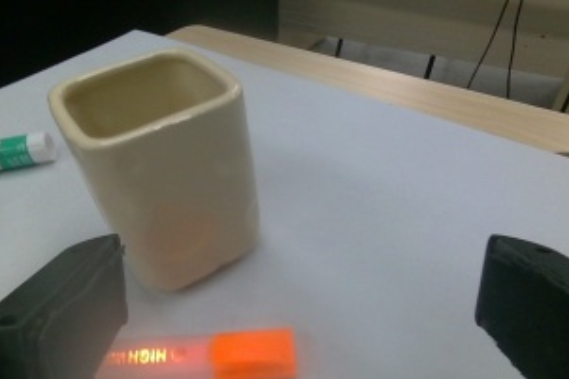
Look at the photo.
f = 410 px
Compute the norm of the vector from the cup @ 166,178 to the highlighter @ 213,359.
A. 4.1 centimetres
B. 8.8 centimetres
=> B
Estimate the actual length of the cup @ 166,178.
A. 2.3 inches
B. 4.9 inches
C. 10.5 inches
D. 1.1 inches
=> B
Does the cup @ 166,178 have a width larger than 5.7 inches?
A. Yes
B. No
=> B
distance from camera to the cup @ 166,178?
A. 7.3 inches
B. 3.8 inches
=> A
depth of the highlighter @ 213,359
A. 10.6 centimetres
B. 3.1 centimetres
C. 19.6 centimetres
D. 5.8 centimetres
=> C
